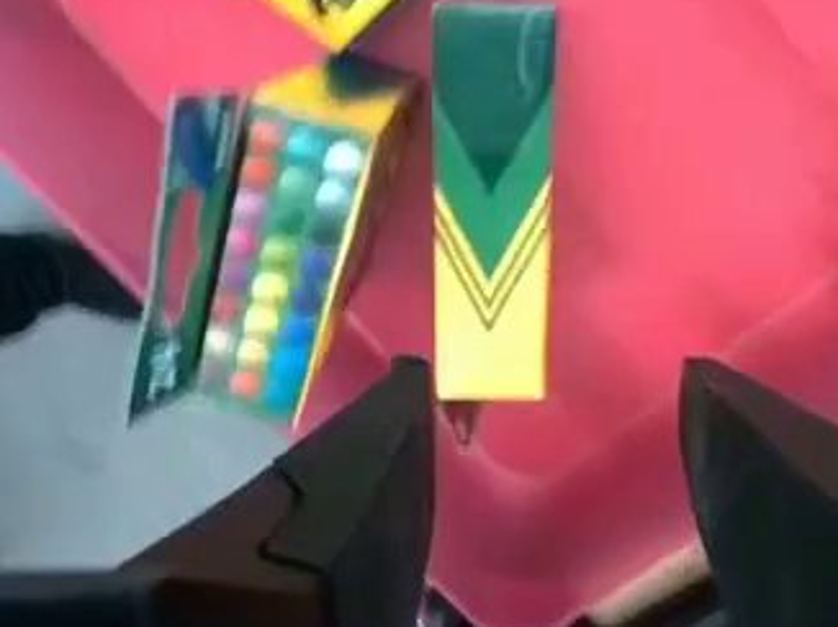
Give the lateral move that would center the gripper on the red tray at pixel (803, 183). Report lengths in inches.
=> I'd say 3.4 inches to the right.
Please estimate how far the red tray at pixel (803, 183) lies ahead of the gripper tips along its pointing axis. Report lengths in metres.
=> About 0.153 metres along the axis.
